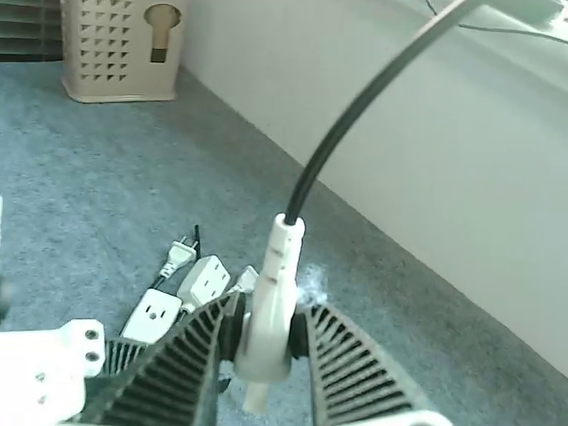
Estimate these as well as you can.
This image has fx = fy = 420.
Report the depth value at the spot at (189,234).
16.6 in.
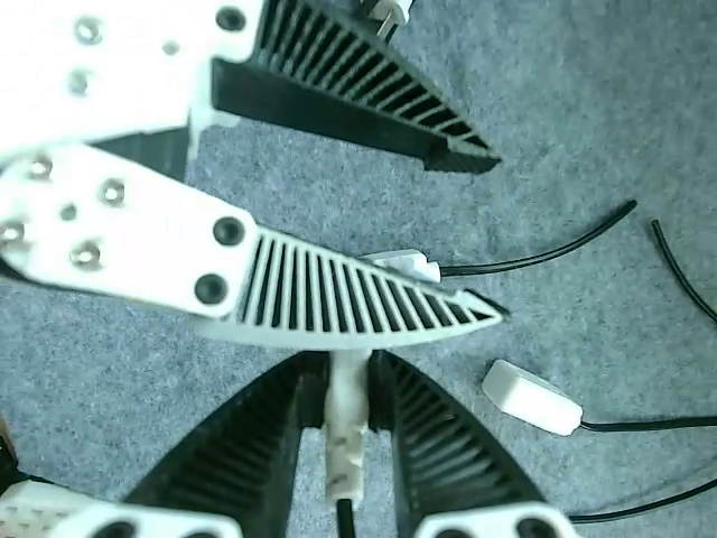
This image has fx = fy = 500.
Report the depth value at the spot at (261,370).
10.1 in.
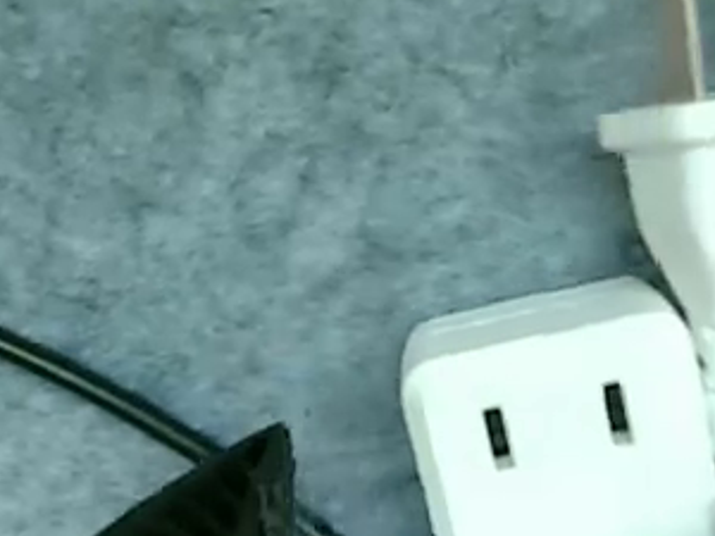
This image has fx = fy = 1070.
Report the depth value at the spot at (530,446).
4.5 in.
